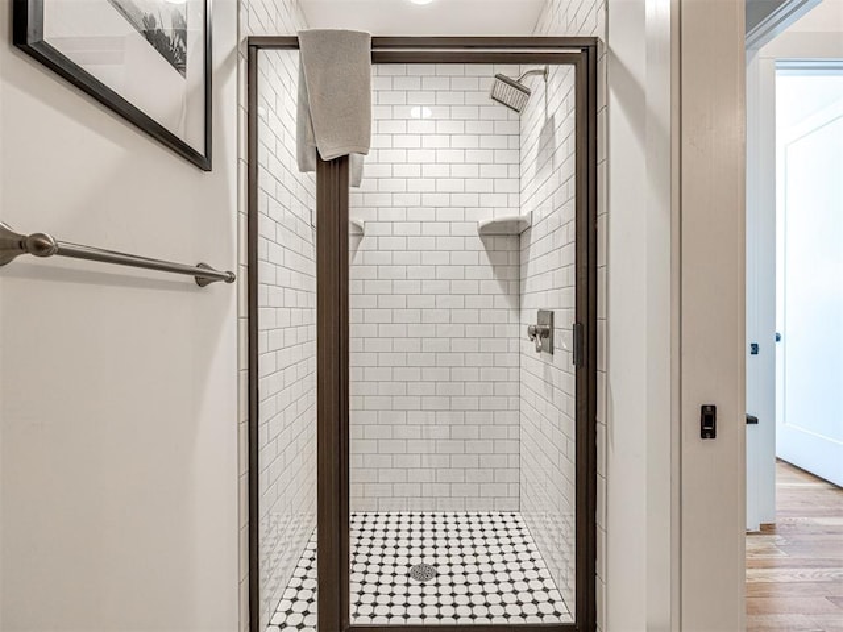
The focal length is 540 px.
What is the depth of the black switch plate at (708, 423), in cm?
109.7
